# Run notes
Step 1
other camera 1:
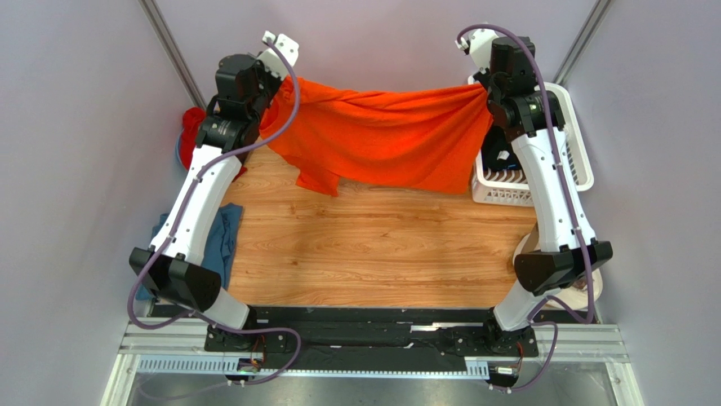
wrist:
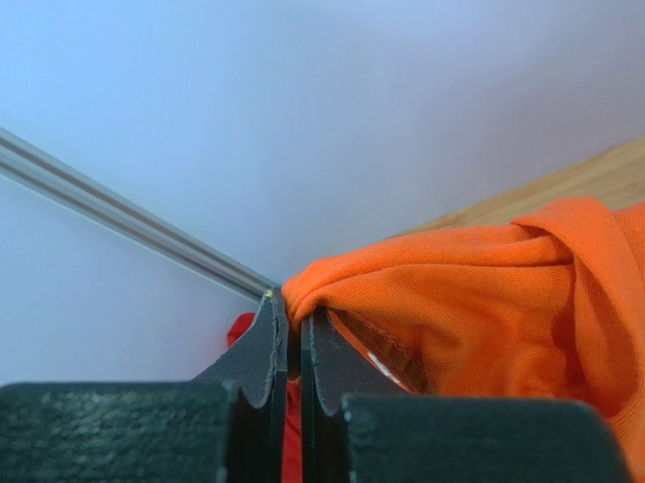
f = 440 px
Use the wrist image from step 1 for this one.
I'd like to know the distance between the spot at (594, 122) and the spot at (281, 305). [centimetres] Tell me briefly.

Estimated: 50.5 cm.

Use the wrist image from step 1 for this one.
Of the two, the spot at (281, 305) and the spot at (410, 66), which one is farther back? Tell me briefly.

The spot at (410, 66).

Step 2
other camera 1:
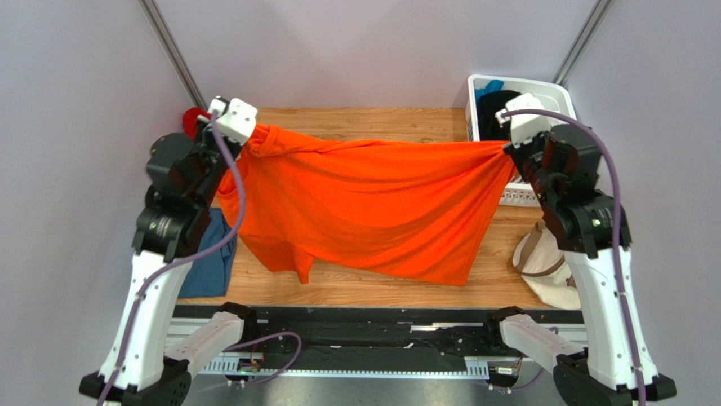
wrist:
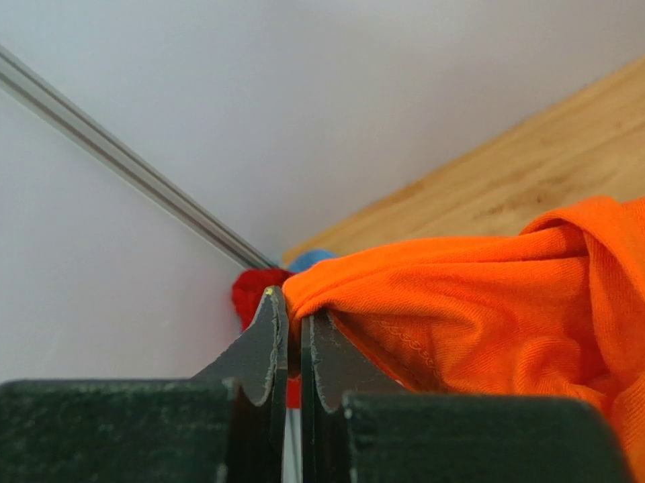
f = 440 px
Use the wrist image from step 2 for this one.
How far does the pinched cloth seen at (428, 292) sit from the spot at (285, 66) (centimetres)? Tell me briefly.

Around 51.4 cm.

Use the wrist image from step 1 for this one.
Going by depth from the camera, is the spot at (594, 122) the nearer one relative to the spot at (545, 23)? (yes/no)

no

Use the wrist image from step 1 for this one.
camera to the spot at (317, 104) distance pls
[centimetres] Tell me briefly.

43.7 cm.

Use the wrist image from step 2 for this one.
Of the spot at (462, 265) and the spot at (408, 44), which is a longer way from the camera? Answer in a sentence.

The spot at (408, 44), it's more distant.

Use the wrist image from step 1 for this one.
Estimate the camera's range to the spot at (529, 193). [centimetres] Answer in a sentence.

It's 56.1 cm away.

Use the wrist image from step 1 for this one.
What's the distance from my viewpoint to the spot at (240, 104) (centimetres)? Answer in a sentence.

The camera is 42.7 cm from the spot at (240, 104).

